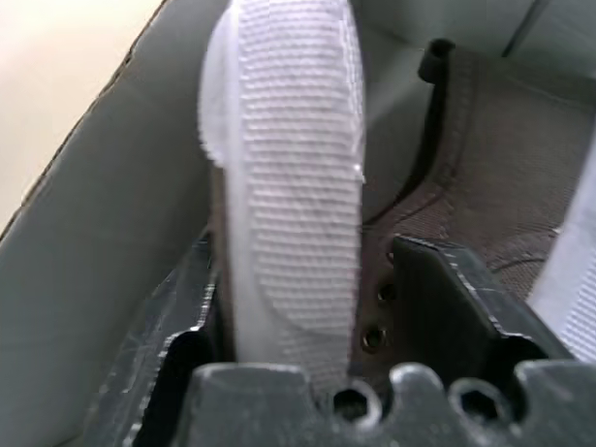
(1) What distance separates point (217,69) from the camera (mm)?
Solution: 63
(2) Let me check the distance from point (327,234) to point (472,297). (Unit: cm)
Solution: 2.9
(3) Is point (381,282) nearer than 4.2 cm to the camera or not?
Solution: No
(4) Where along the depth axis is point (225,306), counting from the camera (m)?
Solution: 0.063
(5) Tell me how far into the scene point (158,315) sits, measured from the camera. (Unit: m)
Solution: 0.063
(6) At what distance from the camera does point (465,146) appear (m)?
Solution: 0.101
